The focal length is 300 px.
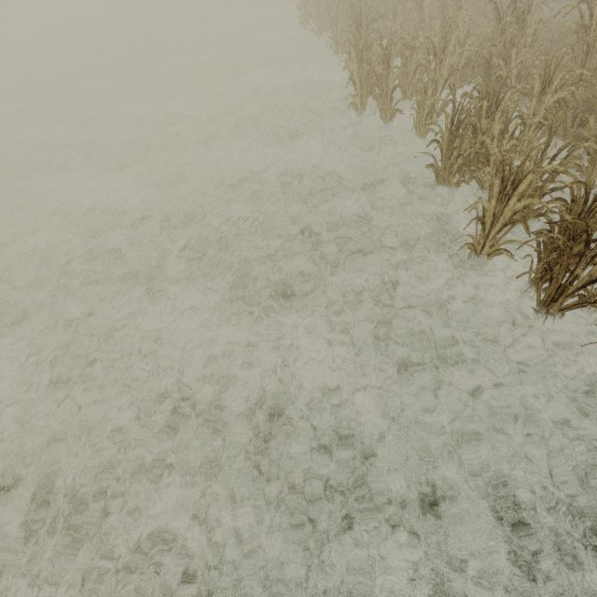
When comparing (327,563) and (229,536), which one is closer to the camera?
(327,563)

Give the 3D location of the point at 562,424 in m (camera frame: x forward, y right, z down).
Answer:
(3.20, 2.82, 1.35)

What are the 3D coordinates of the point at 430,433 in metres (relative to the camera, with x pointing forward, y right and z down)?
(3.42, 1.51, 1.55)

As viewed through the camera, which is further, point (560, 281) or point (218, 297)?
point (218, 297)

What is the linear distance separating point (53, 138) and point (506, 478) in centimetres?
1787

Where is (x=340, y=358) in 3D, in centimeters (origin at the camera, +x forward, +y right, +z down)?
(419, 58, 84)

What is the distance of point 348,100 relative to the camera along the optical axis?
8.74 m

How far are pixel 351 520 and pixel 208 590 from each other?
1619 mm

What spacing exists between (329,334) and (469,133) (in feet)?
11.9

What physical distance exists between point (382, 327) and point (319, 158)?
4.91 m

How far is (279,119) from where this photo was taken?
8984mm

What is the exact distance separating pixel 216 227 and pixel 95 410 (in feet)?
13.4

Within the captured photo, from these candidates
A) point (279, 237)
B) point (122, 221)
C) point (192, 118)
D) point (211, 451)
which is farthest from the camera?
point (192, 118)

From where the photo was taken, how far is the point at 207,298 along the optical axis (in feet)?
17.8

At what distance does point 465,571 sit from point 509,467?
106 centimetres

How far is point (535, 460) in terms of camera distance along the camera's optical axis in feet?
10.1

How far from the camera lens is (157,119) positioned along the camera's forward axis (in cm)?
1123

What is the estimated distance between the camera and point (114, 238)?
23.7ft

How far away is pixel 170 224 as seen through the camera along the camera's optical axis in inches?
277

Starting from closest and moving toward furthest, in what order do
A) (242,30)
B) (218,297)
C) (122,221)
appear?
(218,297) < (122,221) < (242,30)

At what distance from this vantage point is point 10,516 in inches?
155

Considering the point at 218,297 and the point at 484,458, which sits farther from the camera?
the point at 218,297
